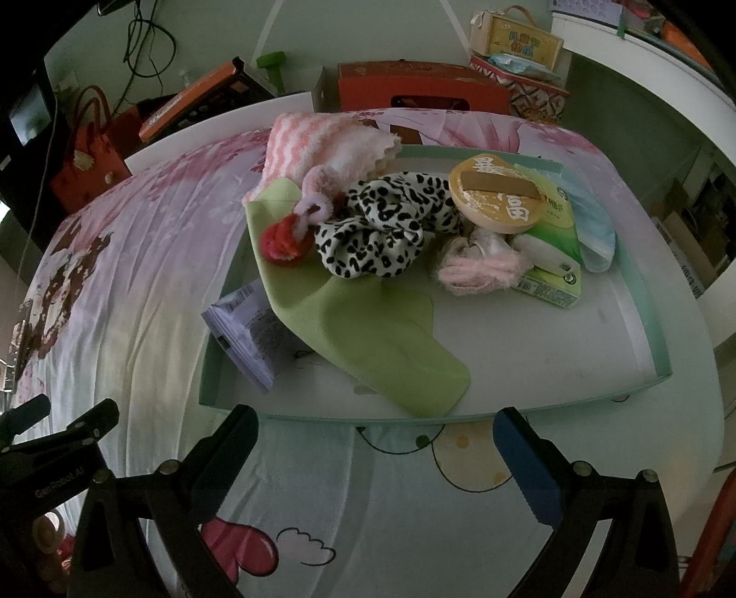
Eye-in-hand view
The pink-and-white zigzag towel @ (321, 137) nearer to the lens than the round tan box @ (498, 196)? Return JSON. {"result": false}
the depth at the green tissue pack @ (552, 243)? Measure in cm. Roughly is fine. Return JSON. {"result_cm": 13}
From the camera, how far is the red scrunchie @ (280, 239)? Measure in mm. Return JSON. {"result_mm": 134}
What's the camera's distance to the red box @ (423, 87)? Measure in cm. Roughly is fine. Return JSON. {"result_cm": 38}
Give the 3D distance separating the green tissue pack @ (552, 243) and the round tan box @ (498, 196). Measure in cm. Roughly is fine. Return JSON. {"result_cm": 4}
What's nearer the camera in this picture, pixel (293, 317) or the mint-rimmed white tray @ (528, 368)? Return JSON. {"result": "pixel (293, 317)"}
